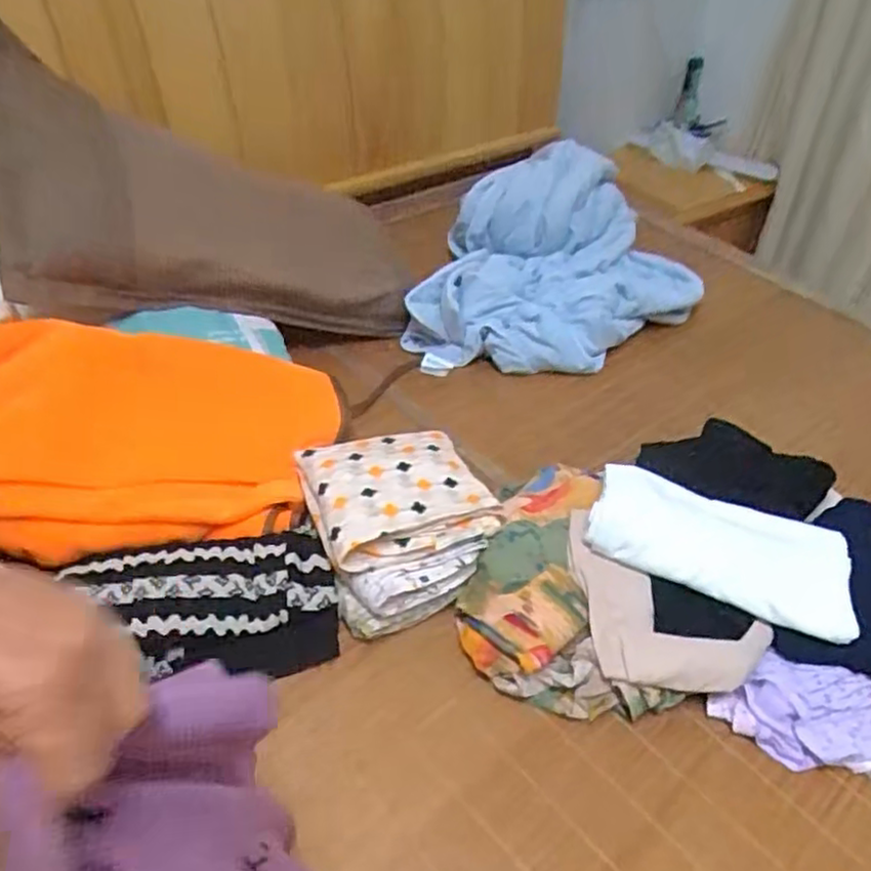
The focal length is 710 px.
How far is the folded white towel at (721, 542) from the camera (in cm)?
79.2
